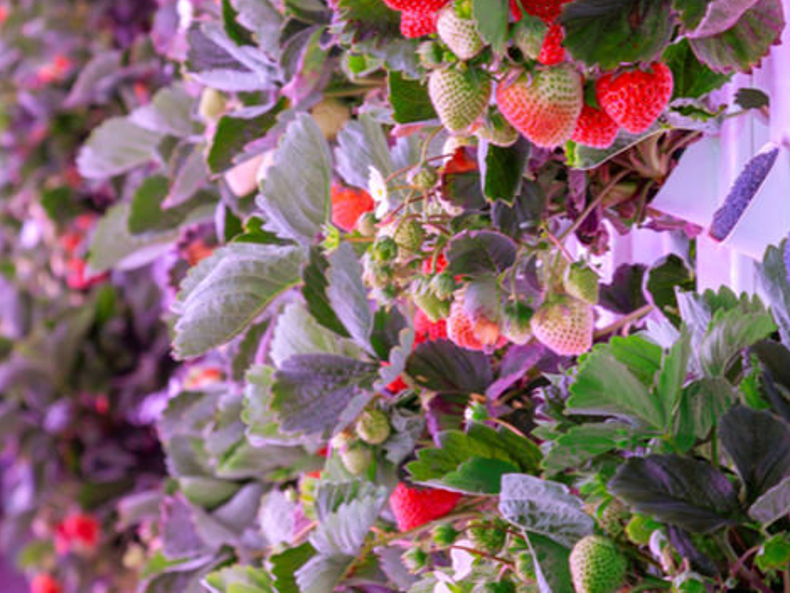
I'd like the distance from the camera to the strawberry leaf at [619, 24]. roughly 72.6 centimetres
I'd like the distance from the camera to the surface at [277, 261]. roughly 92.3 centimetres
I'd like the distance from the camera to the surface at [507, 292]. roughly 83.1 centimetres
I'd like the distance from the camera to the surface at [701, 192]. roughly 85.0 centimetres
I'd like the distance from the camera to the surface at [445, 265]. roughly 84.3 centimetres
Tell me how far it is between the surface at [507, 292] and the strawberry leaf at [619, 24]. roughly 14.6 centimetres
